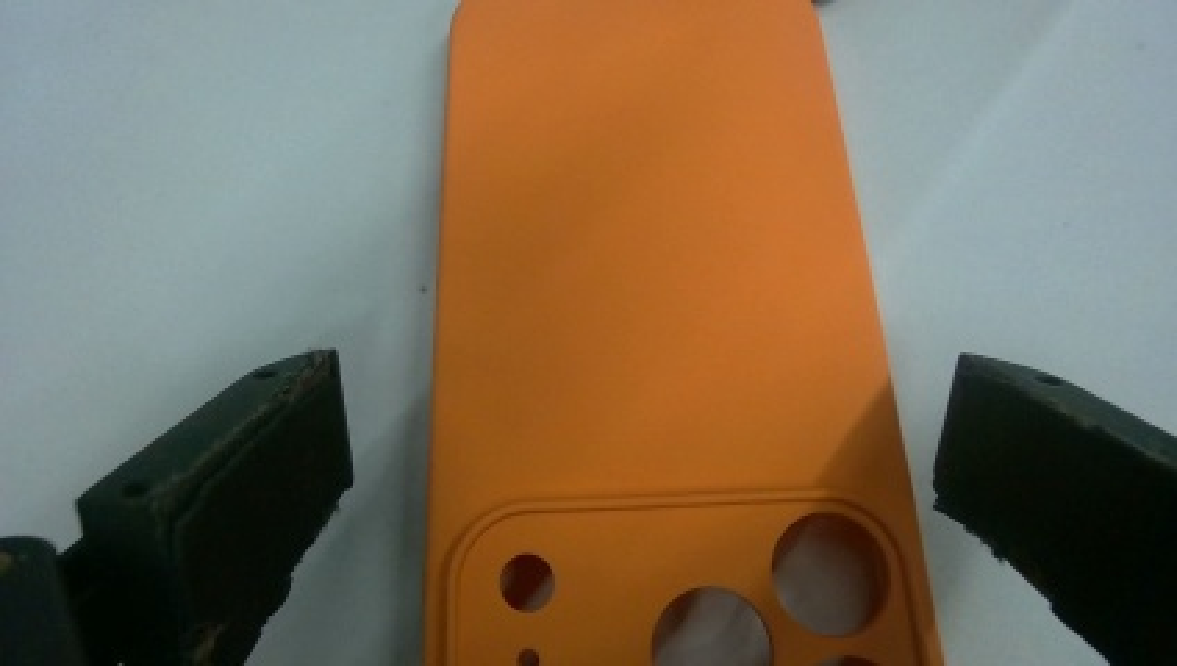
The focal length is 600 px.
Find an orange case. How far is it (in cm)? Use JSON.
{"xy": [664, 403], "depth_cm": 9.8}
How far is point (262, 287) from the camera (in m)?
0.12
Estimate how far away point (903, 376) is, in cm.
11.3
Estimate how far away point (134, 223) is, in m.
0.12
